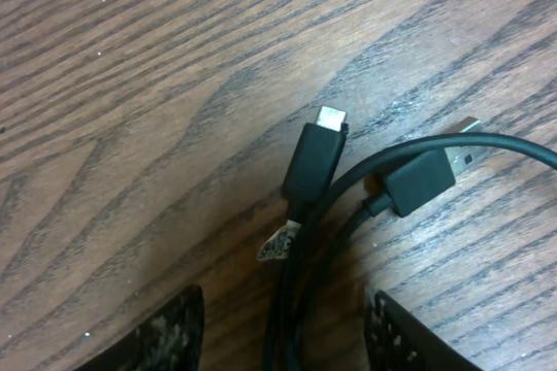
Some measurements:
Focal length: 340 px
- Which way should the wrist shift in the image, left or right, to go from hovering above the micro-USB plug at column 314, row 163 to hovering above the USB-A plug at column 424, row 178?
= right
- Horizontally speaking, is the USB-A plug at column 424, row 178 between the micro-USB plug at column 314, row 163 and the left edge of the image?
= no
